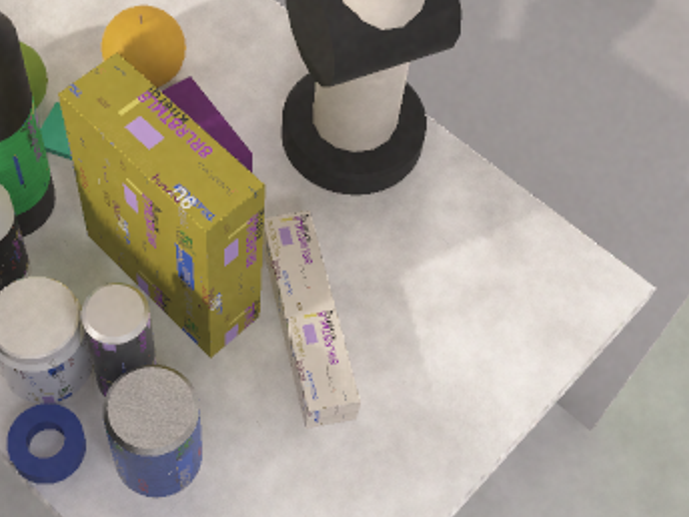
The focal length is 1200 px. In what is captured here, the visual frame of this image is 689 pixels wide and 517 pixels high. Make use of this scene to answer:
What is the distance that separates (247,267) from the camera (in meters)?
0.970

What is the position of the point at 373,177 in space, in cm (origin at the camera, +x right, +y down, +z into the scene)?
(2.7, -7.6, 112.1)

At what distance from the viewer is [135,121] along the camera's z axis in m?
0.900

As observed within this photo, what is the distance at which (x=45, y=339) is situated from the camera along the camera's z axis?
0.948 metres

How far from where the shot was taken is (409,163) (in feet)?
3.733

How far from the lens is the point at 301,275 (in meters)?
1.056

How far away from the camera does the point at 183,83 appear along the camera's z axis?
114.7cm

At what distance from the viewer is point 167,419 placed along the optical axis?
0.909m

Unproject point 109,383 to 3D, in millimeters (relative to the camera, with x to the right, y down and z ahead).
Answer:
(-194, 104, 986)

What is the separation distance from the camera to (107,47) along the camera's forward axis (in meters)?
1.138

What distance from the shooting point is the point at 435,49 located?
101.1 cm

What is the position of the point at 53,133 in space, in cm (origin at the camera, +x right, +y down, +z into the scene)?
(-28.3, -12.1, 114.5)
